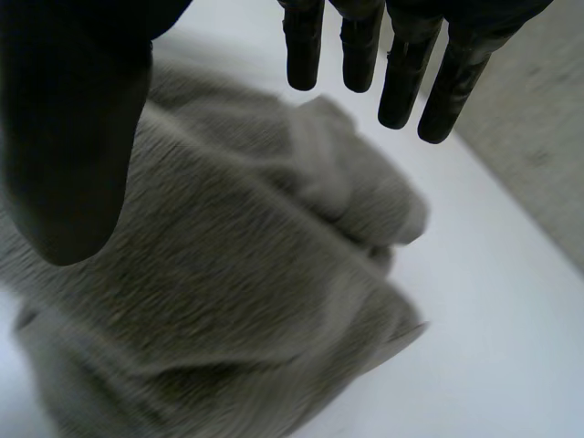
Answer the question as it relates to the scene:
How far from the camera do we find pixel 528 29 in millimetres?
555

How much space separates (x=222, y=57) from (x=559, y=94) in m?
0.511

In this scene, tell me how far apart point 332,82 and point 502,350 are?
14.90 inches

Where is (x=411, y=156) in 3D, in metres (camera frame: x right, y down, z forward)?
(0.164, -0.079, 0.479)

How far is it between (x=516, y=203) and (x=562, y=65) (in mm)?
215

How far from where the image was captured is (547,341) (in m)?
0.383

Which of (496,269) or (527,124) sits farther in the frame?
(527,124)

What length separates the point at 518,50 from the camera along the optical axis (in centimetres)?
57.0

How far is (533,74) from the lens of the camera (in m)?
0.564

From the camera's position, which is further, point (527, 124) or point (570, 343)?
point (527, 124)

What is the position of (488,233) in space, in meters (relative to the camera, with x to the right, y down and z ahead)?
(0.261, 0.022, 0.466)

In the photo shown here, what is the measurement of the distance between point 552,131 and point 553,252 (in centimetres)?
19.2

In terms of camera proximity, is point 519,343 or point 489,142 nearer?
point 519,343

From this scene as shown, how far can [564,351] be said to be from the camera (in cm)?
38.5

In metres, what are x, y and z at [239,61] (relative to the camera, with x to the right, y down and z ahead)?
(-0.059, -0.185, 0.430)

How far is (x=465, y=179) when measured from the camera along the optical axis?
525 millimetres

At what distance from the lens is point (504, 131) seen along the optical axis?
613 millimetres

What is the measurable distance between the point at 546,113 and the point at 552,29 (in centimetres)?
12.2

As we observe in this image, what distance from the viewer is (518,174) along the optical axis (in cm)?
61.2

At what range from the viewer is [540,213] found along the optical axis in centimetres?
60.2

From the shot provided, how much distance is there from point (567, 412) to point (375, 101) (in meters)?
0.419
